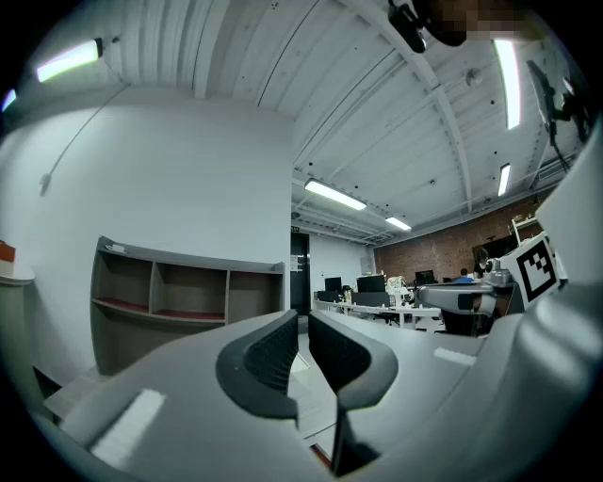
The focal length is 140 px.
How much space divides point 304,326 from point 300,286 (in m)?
1.036

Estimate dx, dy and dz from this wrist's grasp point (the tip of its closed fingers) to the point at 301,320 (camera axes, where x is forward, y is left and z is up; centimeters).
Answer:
(327.7, 1.8, -205.5)

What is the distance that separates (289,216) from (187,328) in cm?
83.6

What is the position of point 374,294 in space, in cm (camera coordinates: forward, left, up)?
(217.8, -125.0, -93.5)

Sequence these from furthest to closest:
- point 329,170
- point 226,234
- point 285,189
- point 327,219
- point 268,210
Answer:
point 327,219 → point 329,170 → point 285,189 → point 268,210 → point 226,234

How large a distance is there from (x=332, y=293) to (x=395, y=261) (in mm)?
3017

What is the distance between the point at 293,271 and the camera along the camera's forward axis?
12.362 feet

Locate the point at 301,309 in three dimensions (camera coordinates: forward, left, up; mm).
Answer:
(3575, -15, -1874)

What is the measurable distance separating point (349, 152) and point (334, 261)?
3.327 meters

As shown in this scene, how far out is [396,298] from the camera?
1.901 metres

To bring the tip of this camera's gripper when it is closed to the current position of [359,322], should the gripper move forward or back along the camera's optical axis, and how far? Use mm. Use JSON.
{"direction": "back", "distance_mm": 30}

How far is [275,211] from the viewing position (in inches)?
34.72

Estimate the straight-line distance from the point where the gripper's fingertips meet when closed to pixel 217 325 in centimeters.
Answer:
68.1

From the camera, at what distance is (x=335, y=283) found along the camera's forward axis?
3236 mm

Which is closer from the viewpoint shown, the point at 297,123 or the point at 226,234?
the point at 226,234

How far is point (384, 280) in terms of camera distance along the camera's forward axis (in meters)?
2.135

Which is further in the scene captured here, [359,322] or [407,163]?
[407,163]

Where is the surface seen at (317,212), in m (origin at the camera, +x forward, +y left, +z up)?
(3.026, -0.360, 0.599)

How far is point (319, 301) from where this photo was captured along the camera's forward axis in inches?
135.69

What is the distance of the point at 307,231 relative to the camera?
4.259 metres

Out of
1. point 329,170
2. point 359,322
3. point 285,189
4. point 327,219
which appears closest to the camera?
point 359,322

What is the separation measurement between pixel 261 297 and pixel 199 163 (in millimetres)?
876

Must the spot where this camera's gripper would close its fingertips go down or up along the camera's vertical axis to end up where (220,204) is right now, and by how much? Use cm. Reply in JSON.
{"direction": "up", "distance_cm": 24.7}

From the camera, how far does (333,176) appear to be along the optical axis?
6.632 feet

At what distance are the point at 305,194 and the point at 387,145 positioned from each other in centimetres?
162.2

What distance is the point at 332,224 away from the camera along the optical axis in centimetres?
407.0

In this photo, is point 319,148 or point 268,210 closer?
point 268,210
